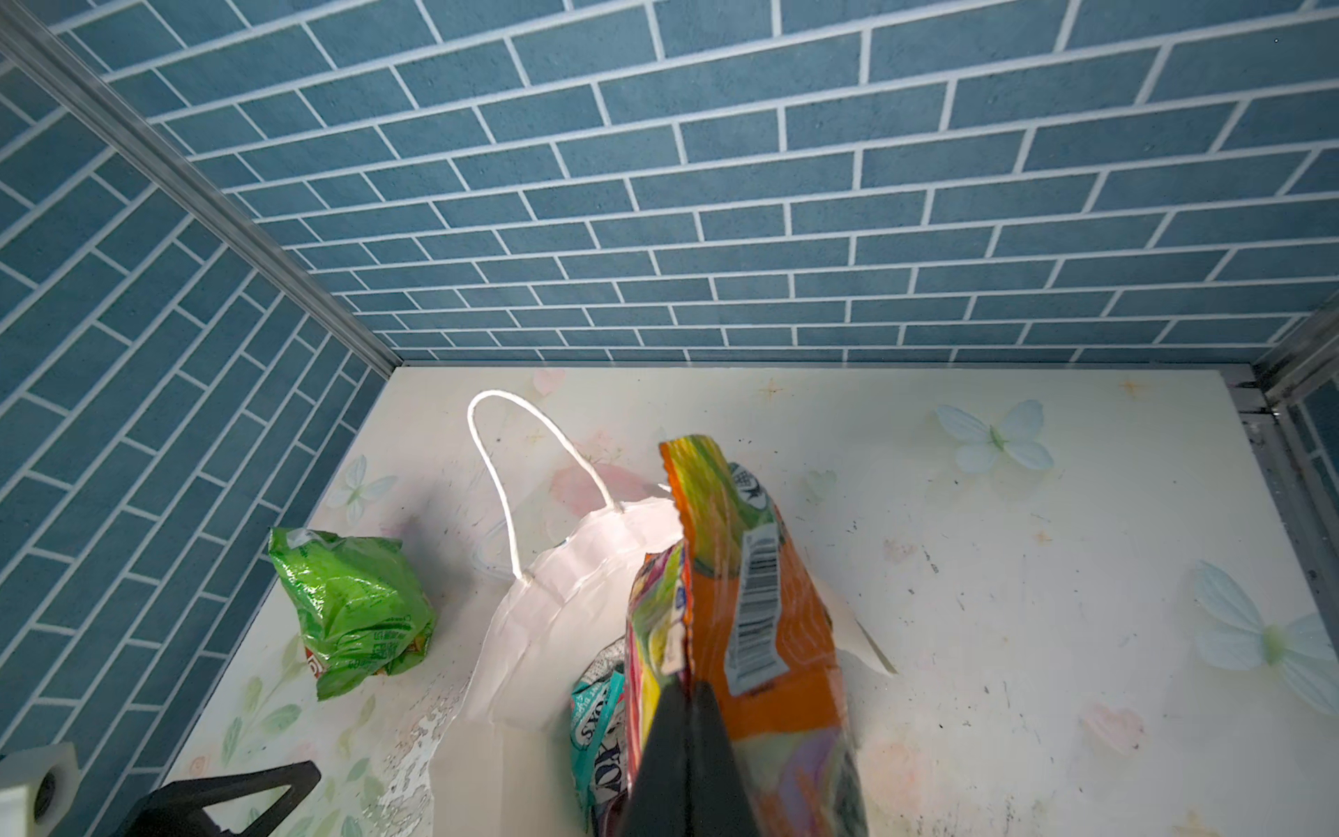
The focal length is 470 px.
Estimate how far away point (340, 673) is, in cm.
45.0
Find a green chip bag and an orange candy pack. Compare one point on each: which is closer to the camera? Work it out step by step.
Green chip bag: pixel (351, 585), depth ≈ 48.8 cm
Orange candy pack: pixel (727, 614), depth ≈ 9.9 cm
Depths: 9.9 < 48.8
Closer: orange candy pack
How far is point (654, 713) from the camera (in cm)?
8.1
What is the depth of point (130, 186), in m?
0.546
